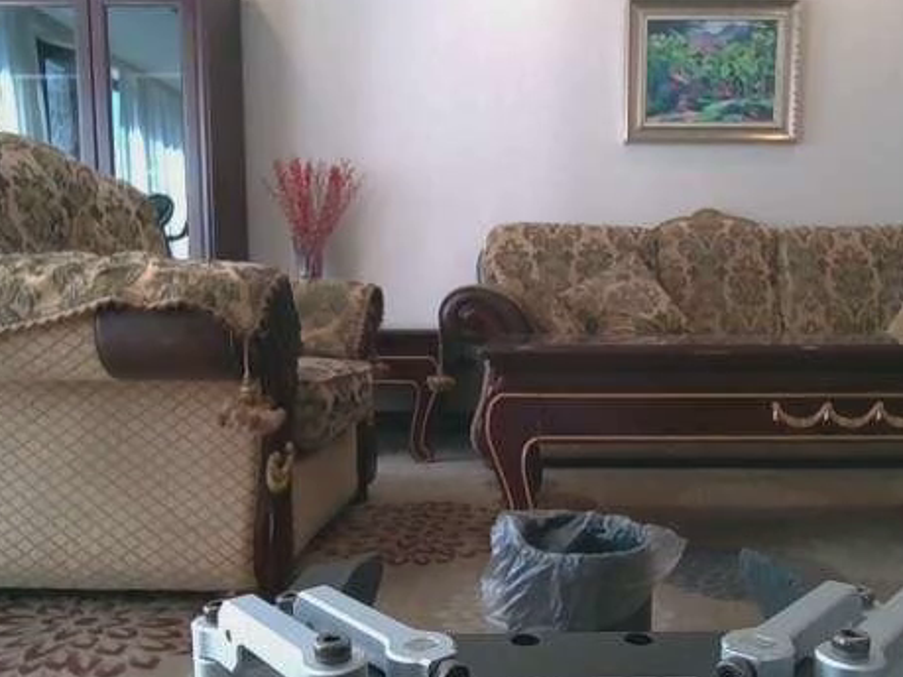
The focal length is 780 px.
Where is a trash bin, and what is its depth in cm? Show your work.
Pixel: (563, 569)
Opposite edges: (486, 571), (669, 571)
Span in pixels = 669 - 486 = 183 px
Physical span ≈ 25.7 cm
Distance = focal length * physical span / span in pixels = 780 * 25.7 / 183 = 109.5 cm
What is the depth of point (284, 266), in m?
3.550
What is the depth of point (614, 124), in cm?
362.1
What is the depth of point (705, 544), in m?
1.940
